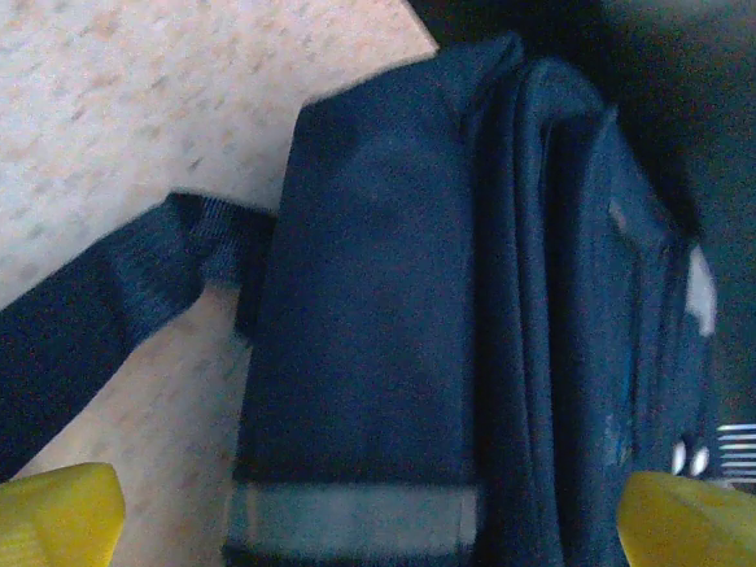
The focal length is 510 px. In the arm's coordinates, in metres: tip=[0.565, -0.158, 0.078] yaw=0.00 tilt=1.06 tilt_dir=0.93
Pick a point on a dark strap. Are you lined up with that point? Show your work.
Dark strap: at (64, 350)
Spot straight below the gripper: (368, 496)
Offset right in the picture ≈ -0.040 m
Offset up in the picture ≈ 0.029 m
Picture right, in the arm's axes = (cos(yaw), sin(yaw)) = (cos(0.00), sin(0.00)) = (1.000, 0.000)
Picture up, in the arm's axes = (-sin(yaw), cos(yaw)) = (0.000, 1.000)
Move = offset right × picture right + offset up × picture up = -0.040 × (1.000, 0.000) + 0.029 × (0.000, 1.000) = (-0.040, 0.029) m
Target = tip + move = (0.565, -0.158) + (-0.040, 0.029) = (0.525, -0.129) m
Distance to move = √((-0.040)² + 0.029²) = 0.049 m
Lined up (within 0.02 m)? 0.049 ≥ 0.02, so no
